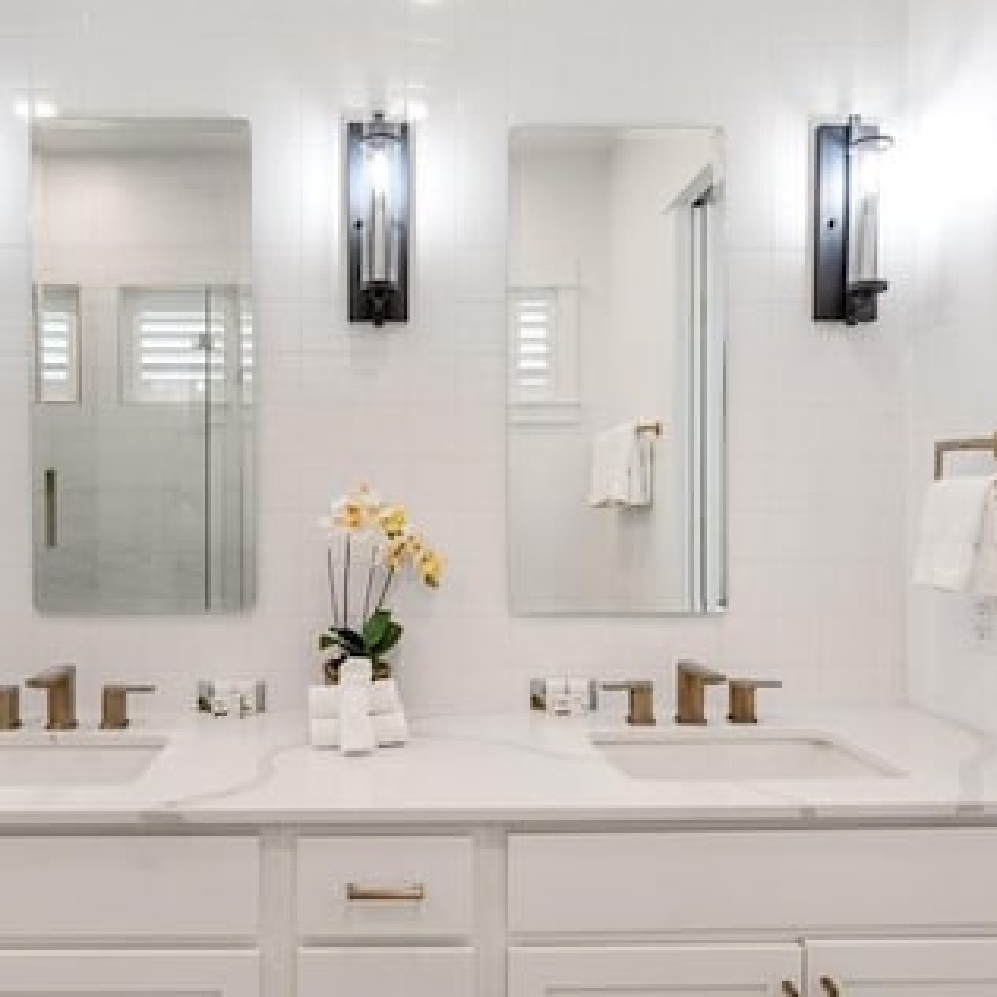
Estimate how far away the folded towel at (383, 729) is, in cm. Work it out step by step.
Opposite edges: (308, 734), (409, 730)
Real size ≈ 18.5 cm
Size in pixels = √((409 - 308)² + (734 - 730)²) = 101 px
Focal length ≈ 980 px
Depth = focal length × real size / size in pixels = 980 × 18.5 / 101 = 179.5 cm
